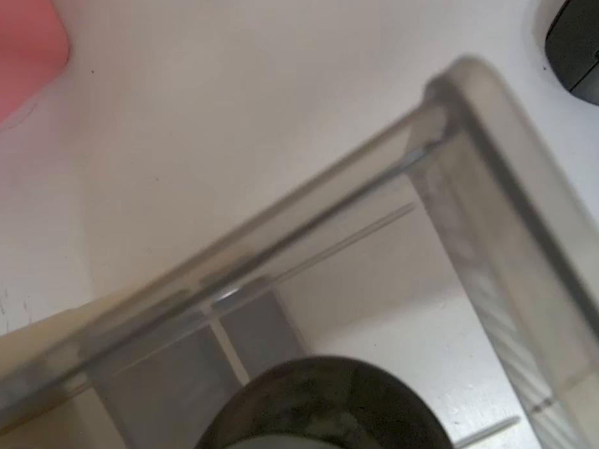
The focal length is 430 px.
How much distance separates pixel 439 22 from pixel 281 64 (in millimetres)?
88

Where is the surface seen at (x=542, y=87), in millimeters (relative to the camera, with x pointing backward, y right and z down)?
(-219, 121, -63)

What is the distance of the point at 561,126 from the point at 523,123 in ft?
0.06

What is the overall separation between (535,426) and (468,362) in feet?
0.16

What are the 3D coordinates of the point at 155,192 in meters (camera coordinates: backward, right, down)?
(-0.291, -0.096, -0.020)

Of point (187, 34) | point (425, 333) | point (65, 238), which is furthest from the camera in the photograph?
point (65, 238)

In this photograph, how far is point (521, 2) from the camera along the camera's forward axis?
218 millimetres

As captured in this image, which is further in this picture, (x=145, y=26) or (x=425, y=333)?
(x=145, y=26)

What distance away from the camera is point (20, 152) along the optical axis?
0.32 meters

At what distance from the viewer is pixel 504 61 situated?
0.22 metres

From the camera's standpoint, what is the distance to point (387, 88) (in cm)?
24.0

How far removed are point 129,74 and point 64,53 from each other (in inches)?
1.90

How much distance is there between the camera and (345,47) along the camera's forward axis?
24.5cm

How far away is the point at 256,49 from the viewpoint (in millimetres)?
261

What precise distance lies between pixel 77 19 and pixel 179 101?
0.09 metres

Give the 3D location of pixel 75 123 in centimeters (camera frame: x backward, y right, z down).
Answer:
(-30.5, -15.4, -6.5)

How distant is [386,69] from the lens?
240mm

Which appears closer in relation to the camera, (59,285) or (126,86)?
(126,86)

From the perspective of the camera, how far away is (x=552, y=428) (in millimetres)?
233

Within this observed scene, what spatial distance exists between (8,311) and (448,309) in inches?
12.91

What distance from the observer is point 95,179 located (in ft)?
1.00

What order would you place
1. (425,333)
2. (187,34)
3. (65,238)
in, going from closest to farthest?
(425,333) → (187,34) → (65,238)
